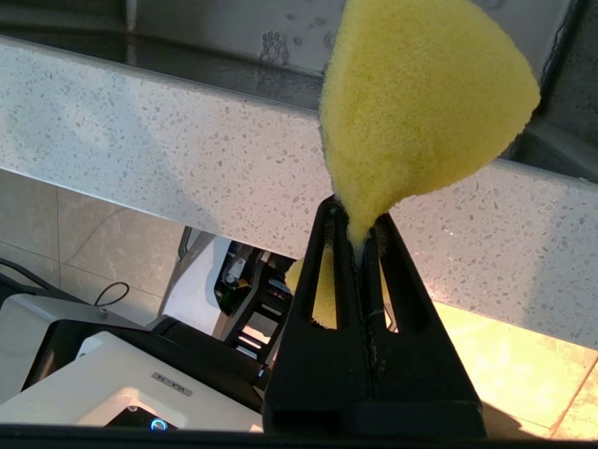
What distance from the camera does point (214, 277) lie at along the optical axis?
110.6 centimetres

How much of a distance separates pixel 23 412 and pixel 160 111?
0.23 meters

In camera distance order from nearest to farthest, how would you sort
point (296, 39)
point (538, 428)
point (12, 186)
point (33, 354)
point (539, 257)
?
point (539, 257)
point (33, 354)
point (296, 39)
point (538, 428)
point (12, 186)

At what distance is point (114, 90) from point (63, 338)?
10.10 inches

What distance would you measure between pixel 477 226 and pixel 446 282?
4.4 cm

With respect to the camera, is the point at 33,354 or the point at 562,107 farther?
the point at 33,354

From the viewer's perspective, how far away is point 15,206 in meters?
1.50

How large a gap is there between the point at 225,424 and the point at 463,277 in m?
0.25

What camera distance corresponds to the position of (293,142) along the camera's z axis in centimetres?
26.7

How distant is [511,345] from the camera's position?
3.875 feet

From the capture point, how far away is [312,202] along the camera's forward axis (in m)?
0.28

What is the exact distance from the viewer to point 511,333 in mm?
1173

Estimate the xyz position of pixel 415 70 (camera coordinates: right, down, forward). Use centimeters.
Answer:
(2.8, -3.7, 9.5)

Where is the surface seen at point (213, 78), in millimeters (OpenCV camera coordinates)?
(-66, -114, 314)

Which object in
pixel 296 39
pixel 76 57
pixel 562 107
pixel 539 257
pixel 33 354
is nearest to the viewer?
pixel 539 257

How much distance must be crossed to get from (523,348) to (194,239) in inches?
40.18

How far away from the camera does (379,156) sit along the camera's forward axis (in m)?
0.10

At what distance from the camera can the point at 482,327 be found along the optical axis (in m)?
1.19

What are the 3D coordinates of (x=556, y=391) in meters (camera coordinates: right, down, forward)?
(0.785, 0.510, 1.182)

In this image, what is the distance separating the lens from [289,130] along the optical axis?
264 millimetres

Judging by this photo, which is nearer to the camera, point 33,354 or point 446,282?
point 446,282

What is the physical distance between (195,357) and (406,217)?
30.2cm
